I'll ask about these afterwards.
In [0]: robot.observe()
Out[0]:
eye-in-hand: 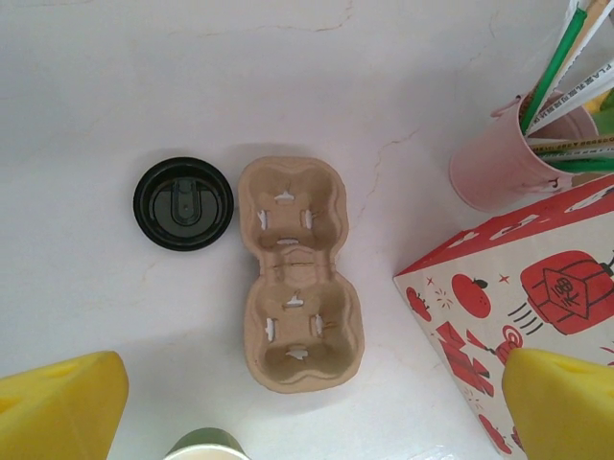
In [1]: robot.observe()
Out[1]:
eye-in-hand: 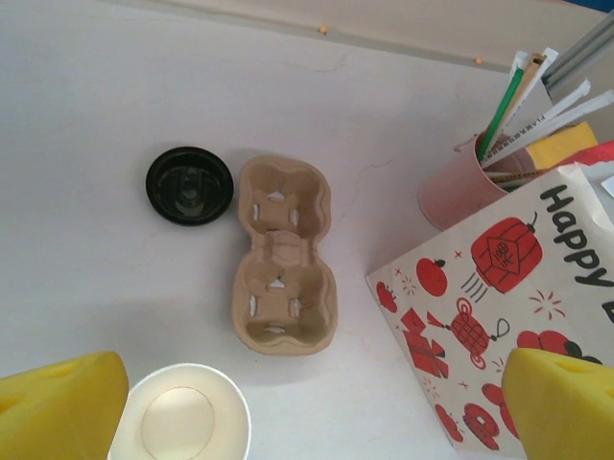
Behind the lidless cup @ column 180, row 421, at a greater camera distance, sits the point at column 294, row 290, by 84 mm.
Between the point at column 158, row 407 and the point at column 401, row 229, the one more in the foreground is the point at column 158, row 407.
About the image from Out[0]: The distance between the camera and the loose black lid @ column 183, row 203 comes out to 366 mm.
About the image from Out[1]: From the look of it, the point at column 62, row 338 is 329 mm from the camera.
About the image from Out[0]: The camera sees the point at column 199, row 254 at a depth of 365 mm.
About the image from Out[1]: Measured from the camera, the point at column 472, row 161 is 431 mm away.
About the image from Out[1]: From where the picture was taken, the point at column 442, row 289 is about 340 mm away.
